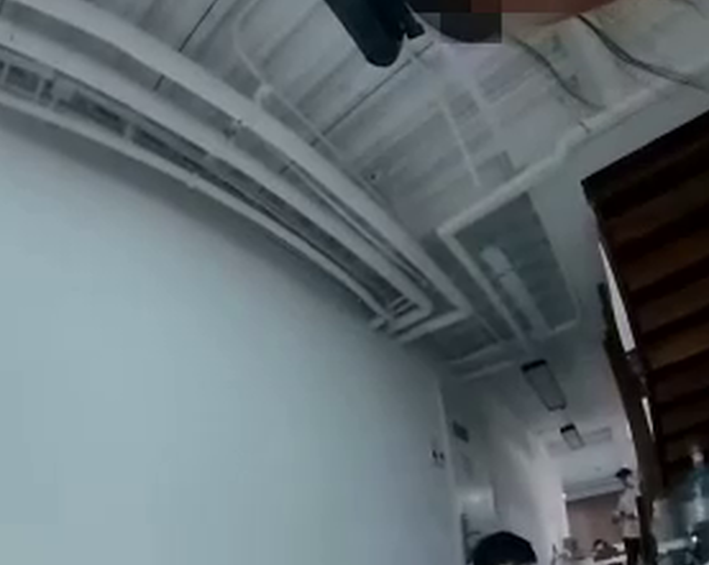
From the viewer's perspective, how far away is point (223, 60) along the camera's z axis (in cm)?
148.9

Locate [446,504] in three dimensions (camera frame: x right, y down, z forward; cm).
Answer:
(66.7, 133.2, 228.9)

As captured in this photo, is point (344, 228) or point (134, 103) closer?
point (134, 103)

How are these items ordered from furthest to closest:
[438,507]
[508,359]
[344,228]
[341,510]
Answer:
[508,359], [438,507], [344,228], [341,510]

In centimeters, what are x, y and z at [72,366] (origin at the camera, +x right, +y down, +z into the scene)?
(-72.1, 19.0, 81.0)

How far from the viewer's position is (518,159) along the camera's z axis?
6.186ft

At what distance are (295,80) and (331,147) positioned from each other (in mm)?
336

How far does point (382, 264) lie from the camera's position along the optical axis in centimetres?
209.5

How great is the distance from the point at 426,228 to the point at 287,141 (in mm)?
1137

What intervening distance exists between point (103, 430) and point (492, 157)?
211.0 centimetres

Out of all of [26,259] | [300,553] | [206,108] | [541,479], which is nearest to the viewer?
[26,259]

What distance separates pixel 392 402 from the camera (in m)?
2.21

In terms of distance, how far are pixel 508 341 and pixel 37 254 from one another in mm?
3107

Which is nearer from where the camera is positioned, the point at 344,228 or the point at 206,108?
the point at 206,108

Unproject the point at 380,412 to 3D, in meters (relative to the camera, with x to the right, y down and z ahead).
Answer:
(0.159, 0.670, 2.037)

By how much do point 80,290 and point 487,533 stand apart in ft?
10.58

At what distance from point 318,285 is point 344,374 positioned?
51.0cm

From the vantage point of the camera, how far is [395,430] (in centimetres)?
209.6

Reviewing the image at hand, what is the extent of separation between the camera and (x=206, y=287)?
55.19 inches

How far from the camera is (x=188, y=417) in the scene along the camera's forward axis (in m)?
1.04

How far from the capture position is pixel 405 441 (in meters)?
2.15

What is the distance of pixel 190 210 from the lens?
1.57 m

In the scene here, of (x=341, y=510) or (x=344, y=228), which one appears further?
(x=344, y=228)
